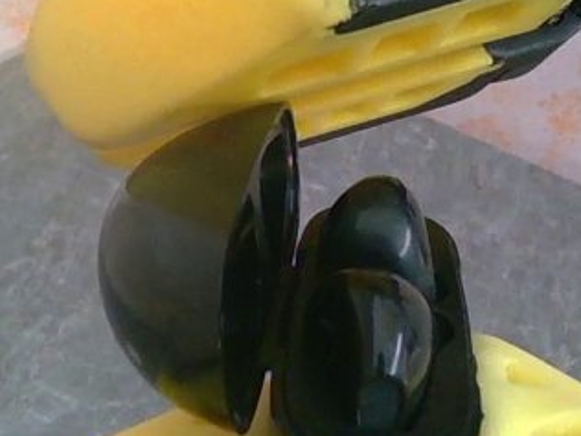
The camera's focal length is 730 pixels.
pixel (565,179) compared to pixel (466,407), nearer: pixel (466,407)
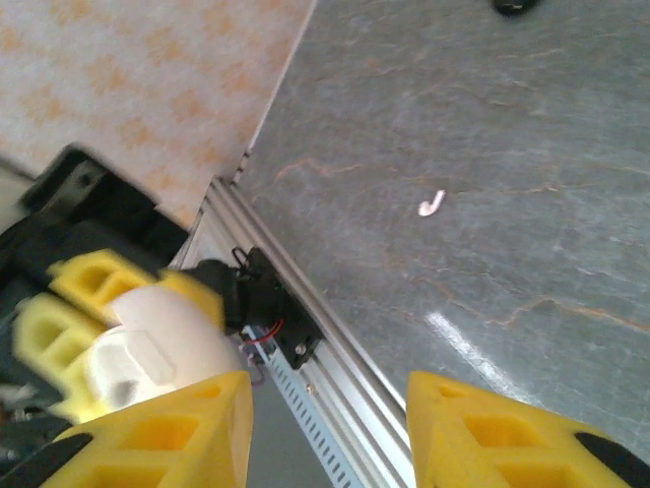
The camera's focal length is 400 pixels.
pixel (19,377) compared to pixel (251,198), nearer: pixel (19,377)
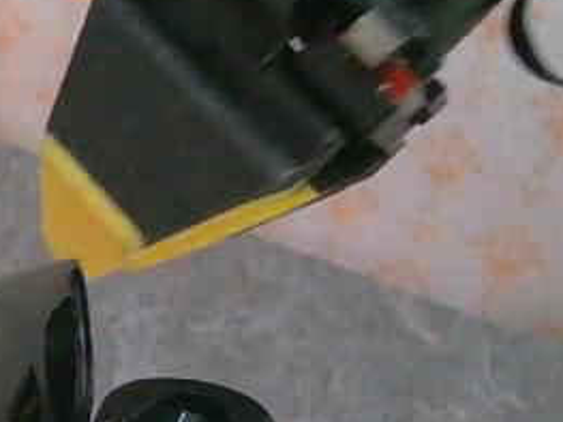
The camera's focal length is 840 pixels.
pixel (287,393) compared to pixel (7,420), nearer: pixel (7,420)
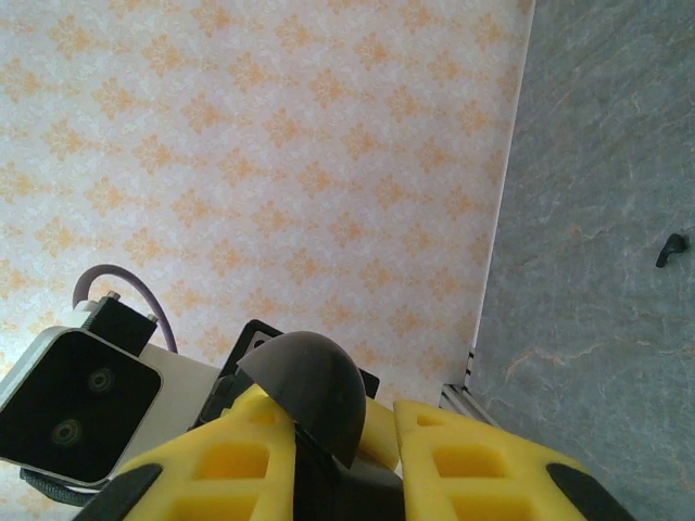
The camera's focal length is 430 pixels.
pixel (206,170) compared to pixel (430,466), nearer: pixel (430,466)
